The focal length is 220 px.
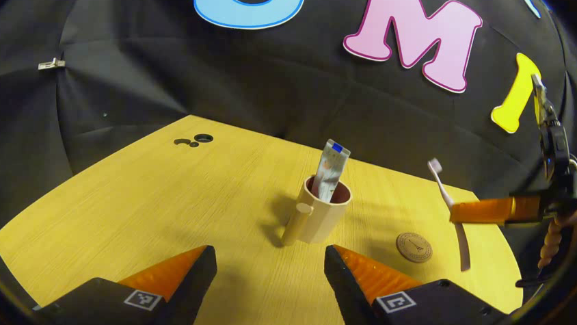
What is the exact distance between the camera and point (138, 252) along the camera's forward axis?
8.93 inches

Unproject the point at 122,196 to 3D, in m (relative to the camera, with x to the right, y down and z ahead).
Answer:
(-0.288, 0.072, 0.300)

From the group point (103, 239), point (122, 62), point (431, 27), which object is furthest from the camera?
point (122, 62)

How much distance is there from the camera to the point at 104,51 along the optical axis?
1.332ft

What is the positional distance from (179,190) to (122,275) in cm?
20.9

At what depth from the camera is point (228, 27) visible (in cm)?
42.3

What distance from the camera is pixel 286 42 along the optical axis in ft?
1.44

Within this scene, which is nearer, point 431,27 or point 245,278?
point 245,278

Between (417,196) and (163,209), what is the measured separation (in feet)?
1.97

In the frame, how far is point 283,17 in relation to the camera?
1.298ft

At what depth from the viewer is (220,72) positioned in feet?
1.71

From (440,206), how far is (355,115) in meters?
0.38

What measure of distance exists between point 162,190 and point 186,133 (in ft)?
0.83

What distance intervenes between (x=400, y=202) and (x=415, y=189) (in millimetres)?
116

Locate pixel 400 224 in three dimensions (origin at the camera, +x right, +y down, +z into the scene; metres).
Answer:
(0.242, 0.151, 0.413)

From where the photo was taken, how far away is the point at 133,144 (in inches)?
17.29

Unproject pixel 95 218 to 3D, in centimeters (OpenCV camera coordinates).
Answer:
(-30.5, 10.7, 23.7)

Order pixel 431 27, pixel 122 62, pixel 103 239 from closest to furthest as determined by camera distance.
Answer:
pixel 103 239 → pixel 431 27 → pixel 122 62

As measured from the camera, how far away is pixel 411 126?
1.696ft

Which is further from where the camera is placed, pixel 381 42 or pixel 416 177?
pixel 416 177

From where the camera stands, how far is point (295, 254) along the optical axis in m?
0.31

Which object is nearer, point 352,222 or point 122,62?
point 352,222

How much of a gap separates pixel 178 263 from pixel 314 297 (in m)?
0.22
